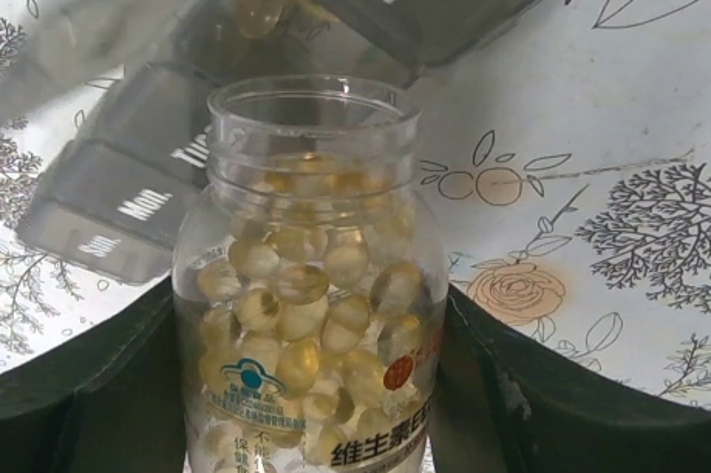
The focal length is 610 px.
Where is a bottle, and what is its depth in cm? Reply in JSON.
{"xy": [312, 271], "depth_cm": 9.7}
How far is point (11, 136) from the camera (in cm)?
17.5
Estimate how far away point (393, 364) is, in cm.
10.1
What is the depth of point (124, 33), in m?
0.14
